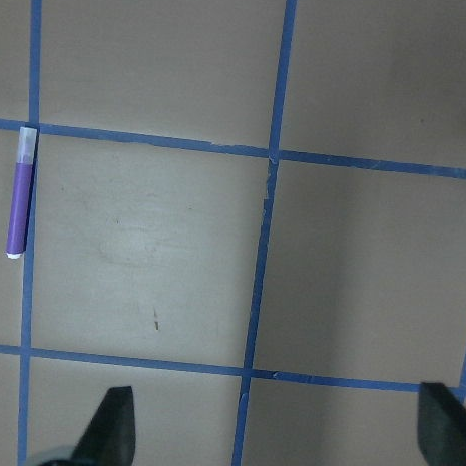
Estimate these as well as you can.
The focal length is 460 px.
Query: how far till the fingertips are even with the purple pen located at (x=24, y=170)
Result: 0.313 m
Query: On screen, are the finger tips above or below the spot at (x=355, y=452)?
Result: above
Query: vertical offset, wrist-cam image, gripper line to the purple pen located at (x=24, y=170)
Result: up: 0.079 m
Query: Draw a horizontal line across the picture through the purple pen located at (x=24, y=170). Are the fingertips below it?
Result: yes
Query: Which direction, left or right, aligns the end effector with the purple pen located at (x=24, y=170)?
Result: left
